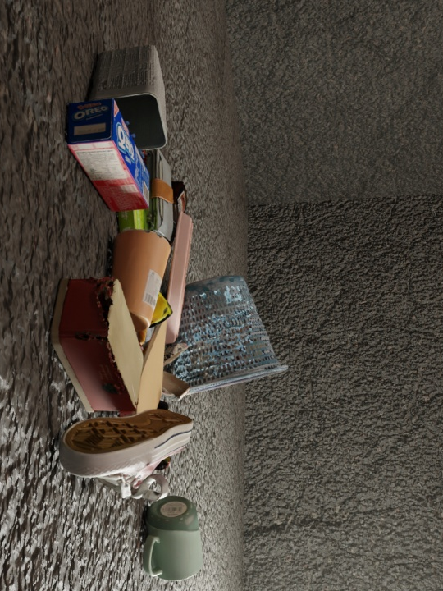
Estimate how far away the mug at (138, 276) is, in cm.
100.8
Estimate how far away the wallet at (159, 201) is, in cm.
116.7
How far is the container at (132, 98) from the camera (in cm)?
98.2
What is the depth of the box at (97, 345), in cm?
83.7
